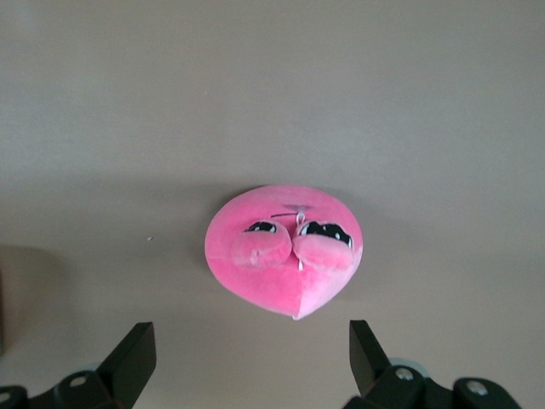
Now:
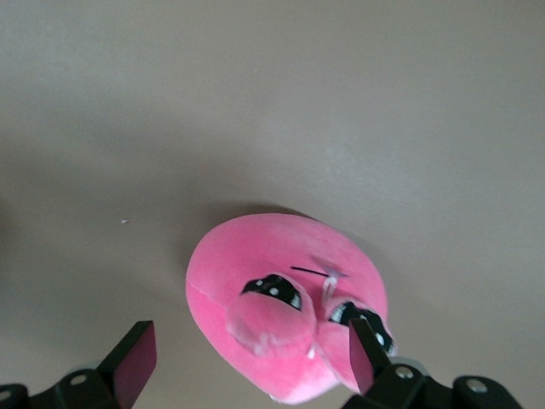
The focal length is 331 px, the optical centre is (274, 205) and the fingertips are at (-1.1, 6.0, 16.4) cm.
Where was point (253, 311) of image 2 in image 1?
[243, 240]
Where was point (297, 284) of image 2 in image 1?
[273, 221]
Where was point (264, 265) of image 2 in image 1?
[252, 221]
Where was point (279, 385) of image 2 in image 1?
[291, 299]
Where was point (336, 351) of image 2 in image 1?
[308, 250]
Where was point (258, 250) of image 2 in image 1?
[245, 213]
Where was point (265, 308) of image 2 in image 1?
[250, 236]
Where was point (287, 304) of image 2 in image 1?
[266, 231]
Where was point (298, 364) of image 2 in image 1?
[295, 277]
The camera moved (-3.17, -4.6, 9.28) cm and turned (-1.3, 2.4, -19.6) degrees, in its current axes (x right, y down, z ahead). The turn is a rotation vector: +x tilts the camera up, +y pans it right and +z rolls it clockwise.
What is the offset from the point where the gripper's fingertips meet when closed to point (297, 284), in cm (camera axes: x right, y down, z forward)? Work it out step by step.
Same point in image 1: (273, 221)
Lens distortion: small
Corrected for the turn = (273, 221) rotated by (1.3, -2.4, 19.6) degrees = (255, 210)
Shift in y = 210 - 284 = -74 px
Pixels from centre = 210 - 205 = 5 px
Depth = (focal length * move down - pixels from centre * move ahead) / shift = (331 * (-4.6) - 5 * 9.28) / (-74) = (-1522.6 - 46.4) / (-74) = -1569 / (-74) = 21.2 cm
Right of the camera = (x - centre x) * depth / focal length = (297 - 274) * 21.2 / 331 = 1.5 cm
Down from the camera = (y - centre y) * depth / focal length = (284 - 205) * 21.2 / 331 = 5.1 cm
From the fingertips = (right, down, depth) - fingertips = (1.5, 5.1, 21.2) - (-1.1, 6.0, 16.4) = (2.6, -0.9, 4.8) cm
If I closed now, would that point be between the fingertips? no
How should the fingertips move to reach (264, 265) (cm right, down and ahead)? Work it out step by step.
Same point in image 1: (252, 221)
Lens distortion: small
Corrected for the turn = (252, 221) rotated by (1.3, -2.4, 19.6) degrees = (235, 203)
Shift in y = 203 - 265 = -62 px
Pixels from centre = 203 - 205 = -2 px
Depth = (focal length * move down - pixels from centre * move ahead) / shift = (331 * (-4.6) - (-2) * 9.28) / (-62) = (-1522.6 - (-18.56)) / (-62) = -1504.04 / (-62) = 24.3 cm
Right of the camera = (x - centre x) * depth / focal length = (264 - 274) * 24.3 / 331 = -0.7 cm
Down from the camera = (y - centre y) * depth / focal length = (265 - 205) * 24.3 / 331 = 4.4 cm
From the fingertips = (right, down, depth) - fingertips = (-0.7, 4.4, 24.3) - (-1.1, 6.0, 16.4) = (0.4, -1.6, 7.9) cm
If I closed now, would that point be between the fingertips? no
